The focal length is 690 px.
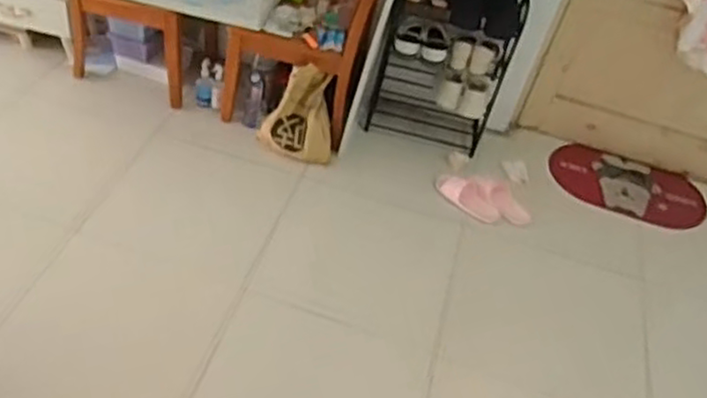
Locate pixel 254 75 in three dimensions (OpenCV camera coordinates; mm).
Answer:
(-392, -487, 2688)

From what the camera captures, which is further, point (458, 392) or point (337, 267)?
point (337, 267)

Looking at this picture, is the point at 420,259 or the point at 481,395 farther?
the point at 420,259

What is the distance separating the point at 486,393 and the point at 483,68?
114.1cm

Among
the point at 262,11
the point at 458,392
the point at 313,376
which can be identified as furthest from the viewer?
the point at 262,11

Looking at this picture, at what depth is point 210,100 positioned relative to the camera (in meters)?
2.80

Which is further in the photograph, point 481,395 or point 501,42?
point 501,42

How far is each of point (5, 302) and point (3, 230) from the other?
0.24 metres

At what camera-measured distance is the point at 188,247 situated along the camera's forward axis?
218.5 cm

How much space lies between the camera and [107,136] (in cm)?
249.8

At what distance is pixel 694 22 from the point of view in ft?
8.48

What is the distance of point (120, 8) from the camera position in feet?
8.81

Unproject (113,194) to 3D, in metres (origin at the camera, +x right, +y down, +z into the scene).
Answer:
(-0.809, -0.016, 2.233)

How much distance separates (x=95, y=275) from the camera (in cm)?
203.9

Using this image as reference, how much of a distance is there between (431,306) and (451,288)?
0.340 feet

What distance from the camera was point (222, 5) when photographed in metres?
2.44

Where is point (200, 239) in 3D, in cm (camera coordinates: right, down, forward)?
(-50.1, 13.3, 221.0)

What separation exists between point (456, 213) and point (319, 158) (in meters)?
0.55

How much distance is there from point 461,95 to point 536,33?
374mm

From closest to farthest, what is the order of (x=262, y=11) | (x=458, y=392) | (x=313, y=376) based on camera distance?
(x=313, y=376), (x=458, y=392), (x=262, y=11)

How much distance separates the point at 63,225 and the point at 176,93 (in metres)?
0.82

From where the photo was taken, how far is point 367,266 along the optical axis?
258.6cm

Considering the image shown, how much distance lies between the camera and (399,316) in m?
2.39
